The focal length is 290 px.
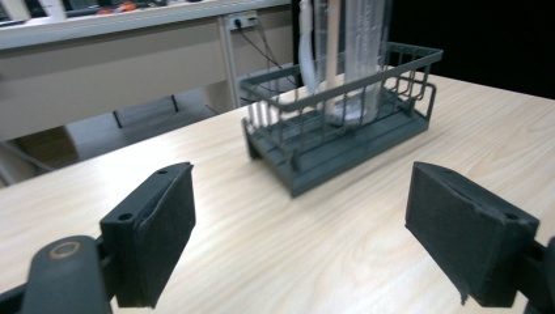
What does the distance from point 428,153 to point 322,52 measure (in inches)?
7.81

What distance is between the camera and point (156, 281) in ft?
0.242

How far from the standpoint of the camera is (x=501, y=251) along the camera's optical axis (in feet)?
0.212

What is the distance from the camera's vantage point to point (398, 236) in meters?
0.264

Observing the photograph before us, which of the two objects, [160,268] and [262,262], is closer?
[160,268]

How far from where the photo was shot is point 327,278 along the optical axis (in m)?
0.233

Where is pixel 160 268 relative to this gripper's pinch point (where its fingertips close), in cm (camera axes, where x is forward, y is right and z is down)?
(-3.8, -4.1, 2.3)

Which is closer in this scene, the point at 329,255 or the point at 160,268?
the point at 160,268

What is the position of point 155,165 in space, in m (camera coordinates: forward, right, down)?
(0.392, -0.170, 0.011)

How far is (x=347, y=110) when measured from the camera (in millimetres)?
332

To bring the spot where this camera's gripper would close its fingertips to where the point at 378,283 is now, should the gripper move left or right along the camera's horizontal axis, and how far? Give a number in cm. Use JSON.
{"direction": "right", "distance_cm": 7.1}

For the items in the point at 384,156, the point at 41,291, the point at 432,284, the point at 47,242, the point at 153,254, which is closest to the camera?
the point at 41,291

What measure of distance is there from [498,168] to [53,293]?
1.385ft

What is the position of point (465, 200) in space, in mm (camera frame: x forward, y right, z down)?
(73, 49, 11)

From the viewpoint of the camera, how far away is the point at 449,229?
0.079m

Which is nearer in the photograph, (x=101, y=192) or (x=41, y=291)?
(x=41, y=291)

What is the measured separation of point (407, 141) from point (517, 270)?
14.34 inches

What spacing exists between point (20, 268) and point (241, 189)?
0.219 metres

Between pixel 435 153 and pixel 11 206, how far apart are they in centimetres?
53.3

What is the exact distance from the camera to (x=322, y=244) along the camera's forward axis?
10.31 inches

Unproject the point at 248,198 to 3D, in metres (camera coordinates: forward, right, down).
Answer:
(0.322, -0.034, 0.046)

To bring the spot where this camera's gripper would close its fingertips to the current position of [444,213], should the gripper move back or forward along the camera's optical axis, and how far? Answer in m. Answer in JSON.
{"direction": "back", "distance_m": 0.033}

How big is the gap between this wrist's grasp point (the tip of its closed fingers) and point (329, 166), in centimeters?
22.6

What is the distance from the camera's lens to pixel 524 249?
0.065 metres

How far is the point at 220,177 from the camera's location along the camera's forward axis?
0.360 meters

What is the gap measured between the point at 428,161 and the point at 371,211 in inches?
5.00

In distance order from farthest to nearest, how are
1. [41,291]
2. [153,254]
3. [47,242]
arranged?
[47,242], [153,254], [41,291]
